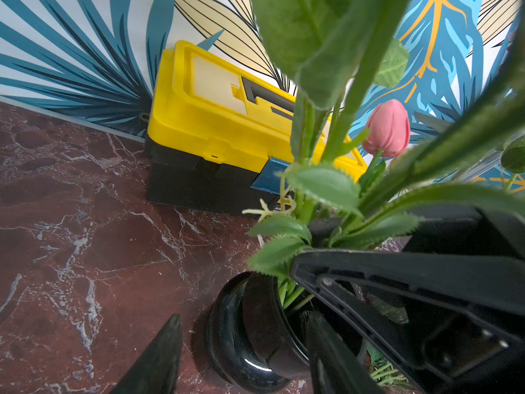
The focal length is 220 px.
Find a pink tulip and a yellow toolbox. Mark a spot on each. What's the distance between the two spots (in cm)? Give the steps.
Pink tulip: pixel (388, 120), depth ≈ 17.8 cm
Yellow toolbox: pixel (220, 118), depth ≈ 24.7 cm
Offset across the image ≈ 14.6 cm
Depth offset = 24.7 − 17.8 = 6.9 cm
Straight-line distance = √(offset across the image² + depth offset²) = √(14.6² + 6.9²) = 16.1 cm
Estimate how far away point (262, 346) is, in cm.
16.1
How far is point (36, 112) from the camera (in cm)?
34.1
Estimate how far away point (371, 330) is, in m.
0.102
